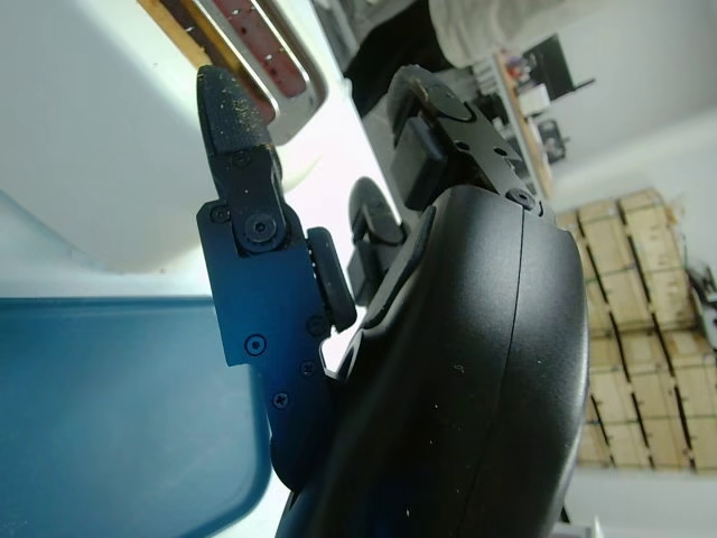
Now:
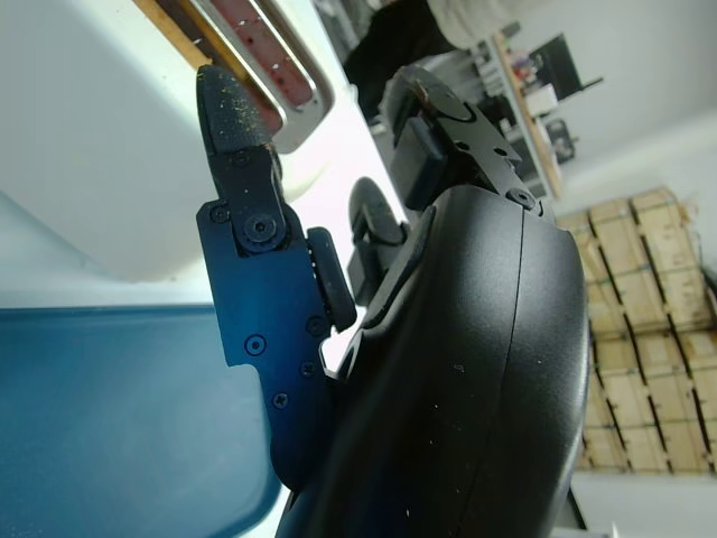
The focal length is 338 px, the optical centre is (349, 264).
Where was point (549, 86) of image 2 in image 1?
[542, 86]
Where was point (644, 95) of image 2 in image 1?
[635, 97]
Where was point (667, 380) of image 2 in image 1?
[650, 378]
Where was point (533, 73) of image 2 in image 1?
[527, 72]
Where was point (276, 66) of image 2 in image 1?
[269, 57]
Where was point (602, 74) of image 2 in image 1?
[594, 75]
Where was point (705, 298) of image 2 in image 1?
[689, 298]
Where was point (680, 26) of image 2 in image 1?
[672, 29]
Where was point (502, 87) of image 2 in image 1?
[495, 86]
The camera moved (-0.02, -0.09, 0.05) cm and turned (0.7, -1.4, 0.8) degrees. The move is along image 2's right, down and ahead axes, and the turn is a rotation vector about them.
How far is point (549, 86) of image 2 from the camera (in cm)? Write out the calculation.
Same point in image 1: (542, 86)
Lens distortion: small
With the camera's turn undone = (542, 86) rotated by (-0.7, 1.4, -0.8) degrees = (549, 86)
Parallax in x = 549 − 549 = 0 px, too small to triangulate
Depth by eye ≈ 311.0 cm
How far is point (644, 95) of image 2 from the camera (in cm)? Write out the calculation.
Same point in image 1: (635, 97)
Lens distortion: too large to triangulate
Depth by eye ≈ 277.0 cm
